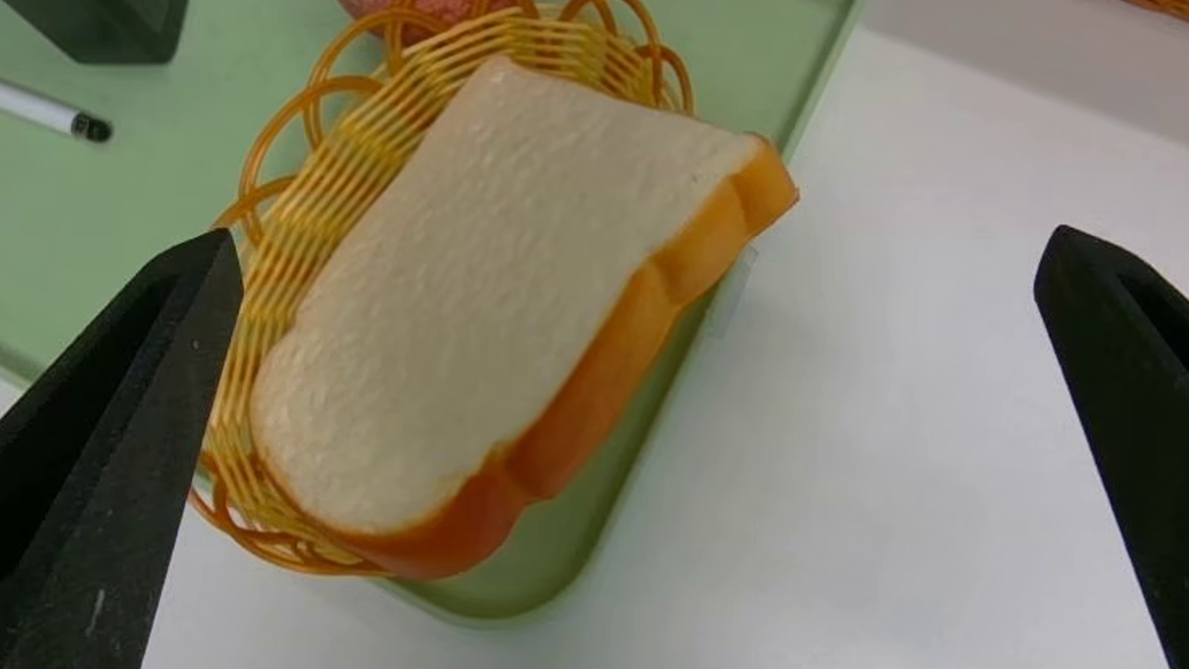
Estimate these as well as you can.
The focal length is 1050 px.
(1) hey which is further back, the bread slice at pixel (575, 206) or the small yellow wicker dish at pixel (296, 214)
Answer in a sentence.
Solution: The small yellow wicker dish lies farther out.
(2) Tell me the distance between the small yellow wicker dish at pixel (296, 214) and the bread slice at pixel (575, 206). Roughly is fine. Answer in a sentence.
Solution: I'd say 9 cm.
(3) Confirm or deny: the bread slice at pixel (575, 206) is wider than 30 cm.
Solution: No
